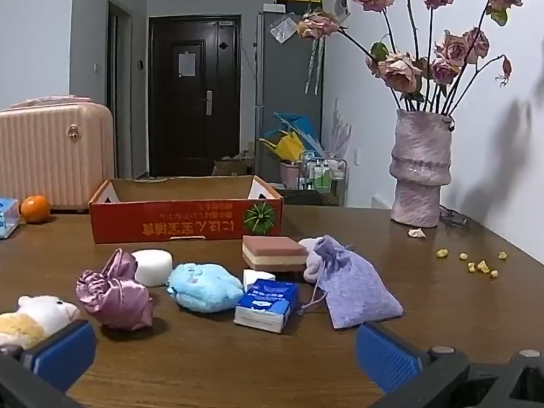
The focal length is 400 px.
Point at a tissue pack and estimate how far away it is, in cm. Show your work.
Location: (266, 304)
Edges: (240, 299), (294, 310)
Size in pixels = sqrt((294 - 240)^2 + (310 - 299)^2) = 55 px
Physical size: about 5.9 cm
Depth = focal length * physical size / size in pixels = 400 * 5.9 / 55 = 42.9 cm
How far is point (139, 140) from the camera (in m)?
4.75
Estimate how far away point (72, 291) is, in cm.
49.0
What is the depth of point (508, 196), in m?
0.71
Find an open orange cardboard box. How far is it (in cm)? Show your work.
Location: (186, 218)
Edges: (89, 212), (282, 206)
Size in pixels = sqrt((282 - 89)^2 + (212 - 206)^2) = 193 px
Physical size: about 32.7 cm
Depth = focal length * physical size / size in pixels = 400 * 32.7 / 193 = 67.8 cm
